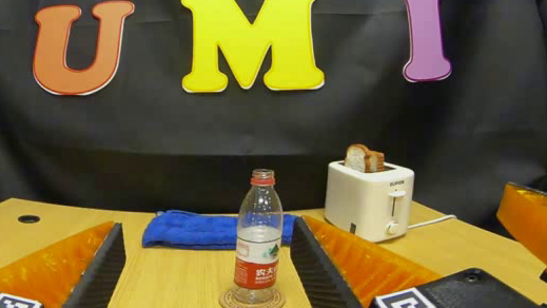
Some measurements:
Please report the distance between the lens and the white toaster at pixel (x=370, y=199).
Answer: 591 millimeters
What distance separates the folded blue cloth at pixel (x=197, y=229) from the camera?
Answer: 649 millimeters
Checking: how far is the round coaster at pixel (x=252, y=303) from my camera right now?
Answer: 422 millimeters
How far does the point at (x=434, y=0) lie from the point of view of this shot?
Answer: 740 millimeters
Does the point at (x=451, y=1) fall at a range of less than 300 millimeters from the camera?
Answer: no
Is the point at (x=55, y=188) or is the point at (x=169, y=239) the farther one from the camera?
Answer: the point at (x=55, y=188)
